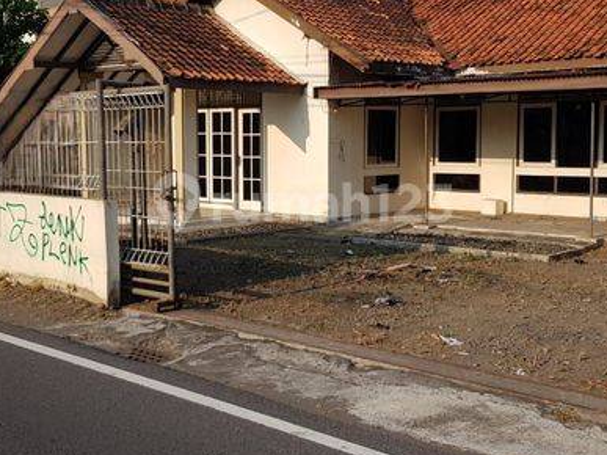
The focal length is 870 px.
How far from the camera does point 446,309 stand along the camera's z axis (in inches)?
362

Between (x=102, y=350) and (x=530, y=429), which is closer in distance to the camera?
(x=530, y=429)

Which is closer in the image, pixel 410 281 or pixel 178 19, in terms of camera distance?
pixel 410 281

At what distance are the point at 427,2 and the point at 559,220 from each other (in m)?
6.62

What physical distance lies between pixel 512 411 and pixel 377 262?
241 inches

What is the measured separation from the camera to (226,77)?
14945 millimetres

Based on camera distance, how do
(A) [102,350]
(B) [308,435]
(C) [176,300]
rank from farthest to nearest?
(C) [176,300], (A) [102,350], (B) [308,435]

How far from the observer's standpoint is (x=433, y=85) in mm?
14291

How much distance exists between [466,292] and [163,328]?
3.56 meters

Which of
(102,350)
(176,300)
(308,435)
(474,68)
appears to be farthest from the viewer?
(474,68)

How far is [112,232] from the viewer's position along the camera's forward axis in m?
9.38

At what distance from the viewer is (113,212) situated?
9388 mm

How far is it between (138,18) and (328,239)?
530 cm

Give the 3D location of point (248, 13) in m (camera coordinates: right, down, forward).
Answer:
(-1.10, -4.29, 17.27)

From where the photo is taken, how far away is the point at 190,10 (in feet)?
56.7

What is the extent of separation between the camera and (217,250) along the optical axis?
43.9 ft

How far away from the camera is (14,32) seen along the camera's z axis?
23939 millimetres

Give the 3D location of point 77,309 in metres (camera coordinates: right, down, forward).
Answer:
(-2.45, 0.89, 9.43)

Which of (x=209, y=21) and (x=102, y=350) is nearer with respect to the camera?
(x=102, y=350)

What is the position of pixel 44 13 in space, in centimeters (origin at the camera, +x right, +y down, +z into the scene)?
(-750, -620, 2496)

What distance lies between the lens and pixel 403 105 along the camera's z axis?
17.7 m

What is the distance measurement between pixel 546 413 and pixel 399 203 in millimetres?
11888

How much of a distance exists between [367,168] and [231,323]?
8.91m
